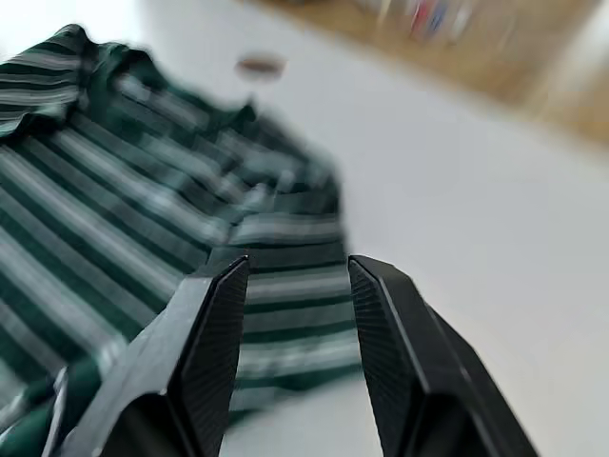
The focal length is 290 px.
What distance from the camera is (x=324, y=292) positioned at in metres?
0.15

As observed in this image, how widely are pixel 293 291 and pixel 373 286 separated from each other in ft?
0.27

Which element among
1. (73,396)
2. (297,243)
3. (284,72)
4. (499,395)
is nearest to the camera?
(499,395)

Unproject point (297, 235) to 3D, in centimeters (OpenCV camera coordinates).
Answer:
(-0.3, -0.5, 16.8)

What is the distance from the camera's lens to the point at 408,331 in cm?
6.0

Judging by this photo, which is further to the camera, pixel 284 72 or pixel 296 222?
pixel 284 72

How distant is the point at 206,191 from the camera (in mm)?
186

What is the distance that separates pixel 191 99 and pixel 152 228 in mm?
132

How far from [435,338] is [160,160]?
0.20 metres

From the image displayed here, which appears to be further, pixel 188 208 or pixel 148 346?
pixel 188 208

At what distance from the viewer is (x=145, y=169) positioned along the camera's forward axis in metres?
0.20

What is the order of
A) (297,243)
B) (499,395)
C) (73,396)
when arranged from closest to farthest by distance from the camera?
(499,395) < (73,396) < (297,243)

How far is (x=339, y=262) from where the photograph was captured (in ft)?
0.54

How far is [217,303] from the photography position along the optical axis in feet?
0.23

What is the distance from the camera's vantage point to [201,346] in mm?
61

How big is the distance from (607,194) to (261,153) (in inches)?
10.73

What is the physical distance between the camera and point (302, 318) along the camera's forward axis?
143 mm

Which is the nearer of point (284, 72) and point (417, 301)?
point (417, 301)

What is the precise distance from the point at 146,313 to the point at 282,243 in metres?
0.08

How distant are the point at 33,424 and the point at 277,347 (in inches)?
3.54

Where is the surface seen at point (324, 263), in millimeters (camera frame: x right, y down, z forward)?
(12, 10, 164)

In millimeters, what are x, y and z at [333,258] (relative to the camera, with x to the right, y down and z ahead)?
(17, 8, 166)

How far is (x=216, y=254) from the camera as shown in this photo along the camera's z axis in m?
0.16
